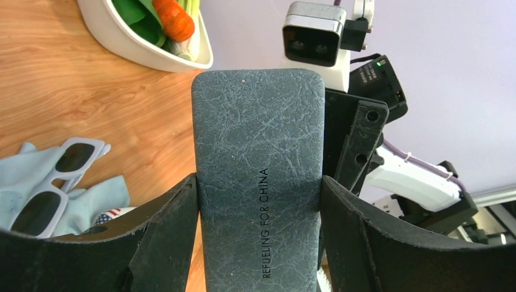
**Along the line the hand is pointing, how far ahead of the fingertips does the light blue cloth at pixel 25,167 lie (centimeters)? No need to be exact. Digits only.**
7

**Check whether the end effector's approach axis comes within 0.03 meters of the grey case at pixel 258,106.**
No.

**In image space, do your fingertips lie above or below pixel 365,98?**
Below.

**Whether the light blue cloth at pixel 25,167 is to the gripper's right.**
No.

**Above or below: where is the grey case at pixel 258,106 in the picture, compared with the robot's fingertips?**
Above.

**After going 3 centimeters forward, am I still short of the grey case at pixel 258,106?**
No.

